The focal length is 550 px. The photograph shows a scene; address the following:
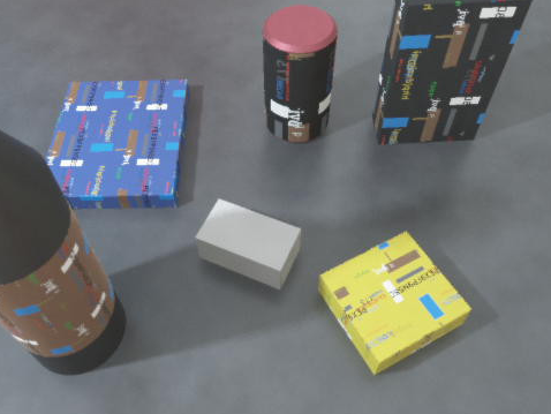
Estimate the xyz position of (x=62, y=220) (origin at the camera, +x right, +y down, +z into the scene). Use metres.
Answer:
(-0.123, 0.008, 0.310)

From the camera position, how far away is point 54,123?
0.573 meters

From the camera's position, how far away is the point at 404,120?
1.724 feet

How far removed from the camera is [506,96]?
59.2cm

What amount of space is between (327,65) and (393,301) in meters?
0.211

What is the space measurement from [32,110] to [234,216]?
0.286 meters

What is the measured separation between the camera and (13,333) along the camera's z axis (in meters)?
0.361

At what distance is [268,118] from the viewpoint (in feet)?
1.795

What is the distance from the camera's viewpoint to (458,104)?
20.15 inches

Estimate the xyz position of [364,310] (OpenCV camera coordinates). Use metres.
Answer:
(0.068, 0.078, 0.421)

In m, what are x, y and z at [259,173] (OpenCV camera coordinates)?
(-0.015, -0.033, 0.533)

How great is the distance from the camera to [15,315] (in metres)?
0.329

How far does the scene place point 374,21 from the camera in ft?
2.194

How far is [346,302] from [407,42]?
217 millimetres

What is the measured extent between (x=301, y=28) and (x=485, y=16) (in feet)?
0.487

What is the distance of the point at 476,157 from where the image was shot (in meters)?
0.543

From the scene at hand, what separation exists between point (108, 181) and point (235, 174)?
120 mm
